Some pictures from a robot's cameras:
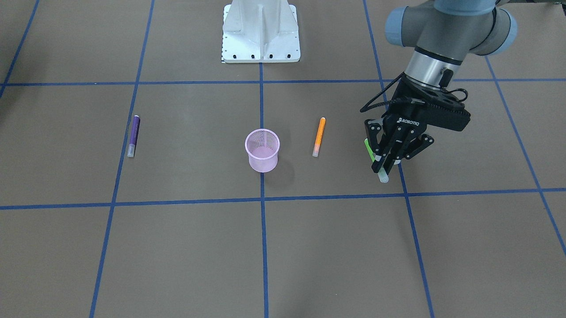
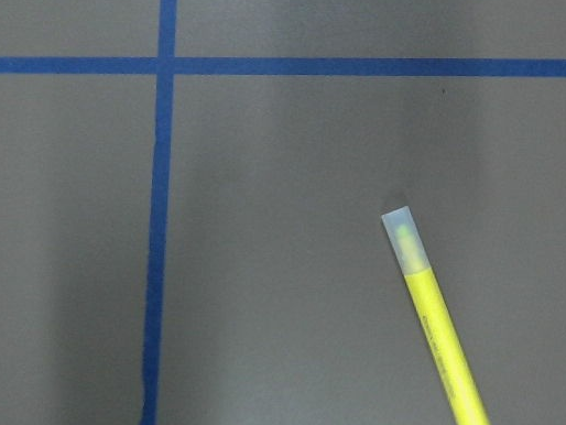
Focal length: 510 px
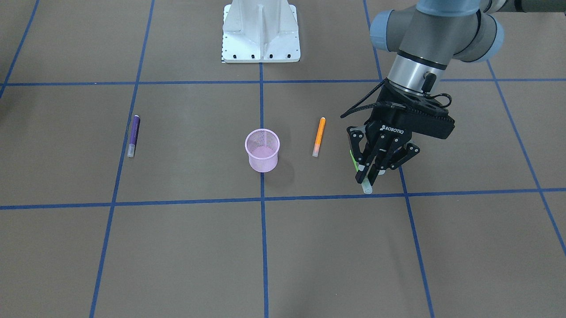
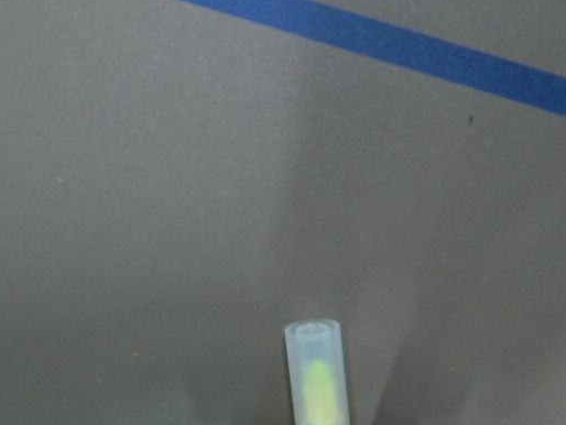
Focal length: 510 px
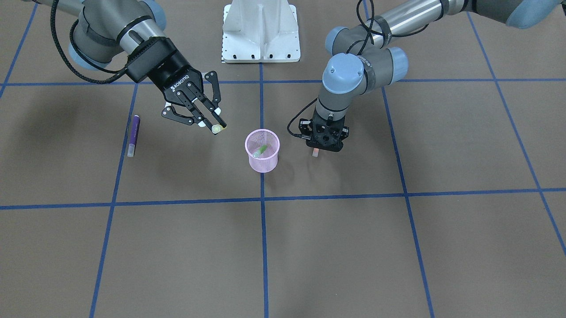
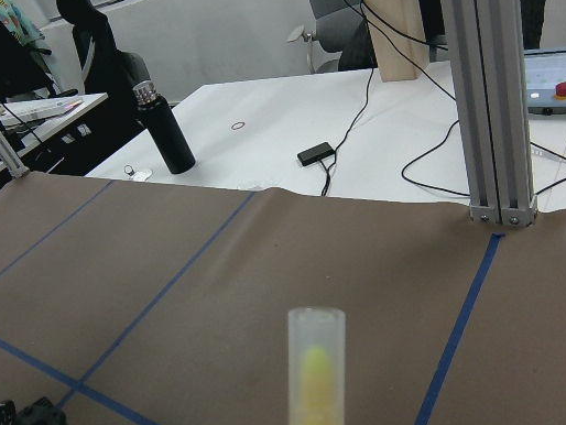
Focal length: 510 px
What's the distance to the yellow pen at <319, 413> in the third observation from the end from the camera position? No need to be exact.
145 mm
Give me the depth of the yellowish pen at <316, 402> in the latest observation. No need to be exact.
142 mm
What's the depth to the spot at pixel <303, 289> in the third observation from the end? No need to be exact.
151 mm
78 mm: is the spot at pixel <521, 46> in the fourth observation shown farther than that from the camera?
yes
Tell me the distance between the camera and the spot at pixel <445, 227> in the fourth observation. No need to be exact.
150 mm
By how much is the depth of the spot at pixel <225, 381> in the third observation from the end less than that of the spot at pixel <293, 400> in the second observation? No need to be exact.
138 mm
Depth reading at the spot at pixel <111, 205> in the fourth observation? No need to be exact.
147 mm
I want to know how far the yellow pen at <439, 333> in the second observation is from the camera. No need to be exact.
281 mm
